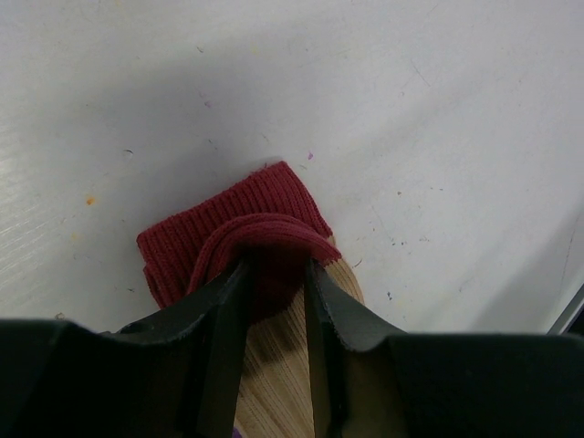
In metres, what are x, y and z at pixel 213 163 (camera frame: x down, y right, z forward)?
(-0.024, -0.033, 0.151)

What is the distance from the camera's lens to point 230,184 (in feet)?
0.512

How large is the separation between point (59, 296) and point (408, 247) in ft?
0.605

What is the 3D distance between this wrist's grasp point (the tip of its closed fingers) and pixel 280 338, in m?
0.037

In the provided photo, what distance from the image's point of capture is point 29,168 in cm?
11.8

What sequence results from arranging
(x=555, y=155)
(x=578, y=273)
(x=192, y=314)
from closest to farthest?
(x=192, y=314)
(x=555, y=155)
(x=578, y=273)

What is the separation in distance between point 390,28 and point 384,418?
0.204 metres

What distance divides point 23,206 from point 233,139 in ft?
0.262

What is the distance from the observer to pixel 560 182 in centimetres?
32.3

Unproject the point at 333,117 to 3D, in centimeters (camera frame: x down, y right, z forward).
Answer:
(-5.2, 2.2, 18.0)

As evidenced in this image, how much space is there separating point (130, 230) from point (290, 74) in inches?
3.86

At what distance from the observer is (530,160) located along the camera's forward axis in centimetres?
28.9

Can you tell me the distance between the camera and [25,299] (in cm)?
12.2

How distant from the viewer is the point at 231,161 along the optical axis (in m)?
0.155

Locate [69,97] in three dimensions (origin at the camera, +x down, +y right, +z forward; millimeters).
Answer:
(-43, -76, 121)

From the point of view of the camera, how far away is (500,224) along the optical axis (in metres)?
0.277

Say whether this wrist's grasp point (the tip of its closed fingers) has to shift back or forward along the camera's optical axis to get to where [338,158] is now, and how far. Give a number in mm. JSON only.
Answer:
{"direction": "forward", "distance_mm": 35}

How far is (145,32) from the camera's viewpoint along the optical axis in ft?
0.428

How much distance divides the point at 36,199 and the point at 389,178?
0.553 feet

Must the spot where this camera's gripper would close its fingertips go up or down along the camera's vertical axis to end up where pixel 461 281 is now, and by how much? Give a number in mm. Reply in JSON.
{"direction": "down", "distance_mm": 26}

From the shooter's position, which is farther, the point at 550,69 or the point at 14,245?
the point at 550,69

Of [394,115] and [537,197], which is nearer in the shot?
[394,115]

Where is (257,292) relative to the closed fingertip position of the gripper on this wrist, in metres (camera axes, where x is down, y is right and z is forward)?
(0.012, -0.008, 0.002)

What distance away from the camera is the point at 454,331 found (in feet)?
0.868

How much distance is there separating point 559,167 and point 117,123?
35.9cm

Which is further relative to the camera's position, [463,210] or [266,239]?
[463,210]

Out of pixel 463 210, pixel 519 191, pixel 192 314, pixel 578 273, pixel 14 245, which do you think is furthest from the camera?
pixel 578 273
